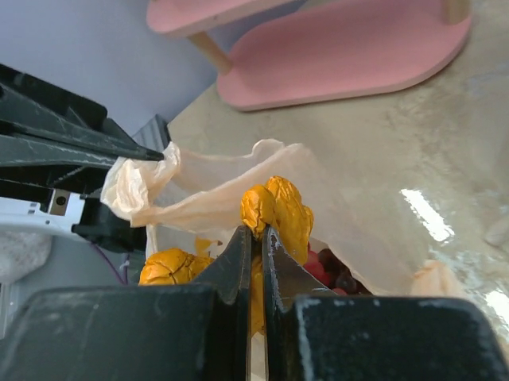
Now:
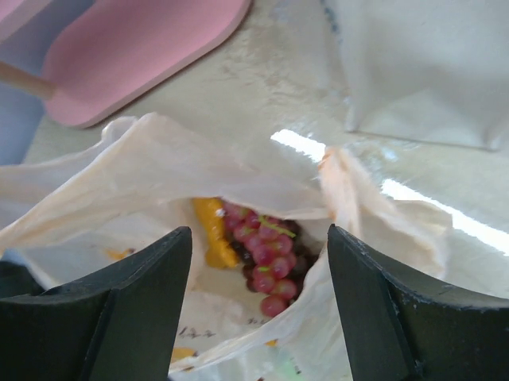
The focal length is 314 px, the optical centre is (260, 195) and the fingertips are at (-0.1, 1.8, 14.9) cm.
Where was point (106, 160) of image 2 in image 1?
[254, 176]
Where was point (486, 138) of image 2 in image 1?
out of view
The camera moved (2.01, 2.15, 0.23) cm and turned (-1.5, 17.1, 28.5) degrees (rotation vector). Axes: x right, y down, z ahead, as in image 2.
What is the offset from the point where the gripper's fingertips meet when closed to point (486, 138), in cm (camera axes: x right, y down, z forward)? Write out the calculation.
In image 1: out of view, so can't triangulate
Depth by eye ≈ 29.2 cm
Right of the camera ≈ 21.3 cm
Down from the camera ≈ -5.4 cm
Offset = (right, down, depth) - fingertips = (21.3, -5.4, 29.2) - (-0.1, 1.8, 14.9) = (21.4, -7.2, 14.3) cm
Between the fingers? no
